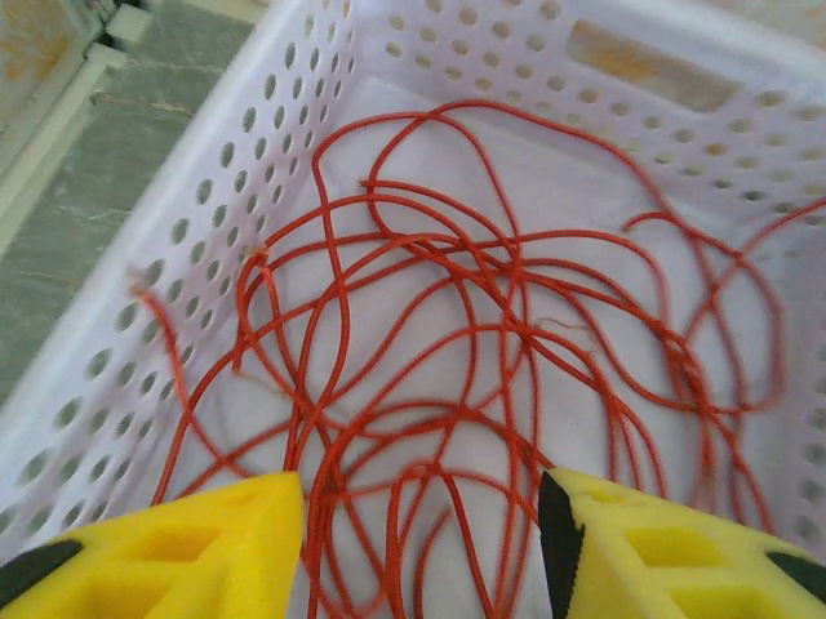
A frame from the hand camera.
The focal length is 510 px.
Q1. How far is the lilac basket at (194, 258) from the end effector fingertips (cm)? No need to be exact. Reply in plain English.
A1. Straight-line range from the fingertips to the lilac basket at (194, 258): 11 cm.

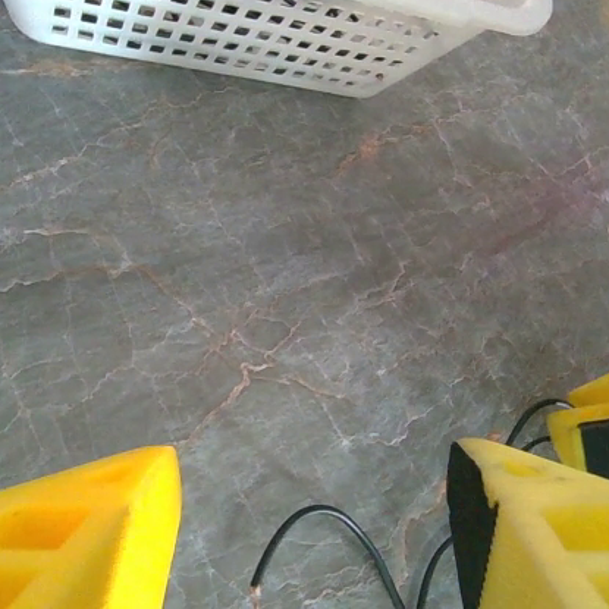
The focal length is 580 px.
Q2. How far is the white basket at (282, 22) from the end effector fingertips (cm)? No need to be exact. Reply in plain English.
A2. Straight-line range from the fingertips to the white basket at (282, 22): 21 cm.

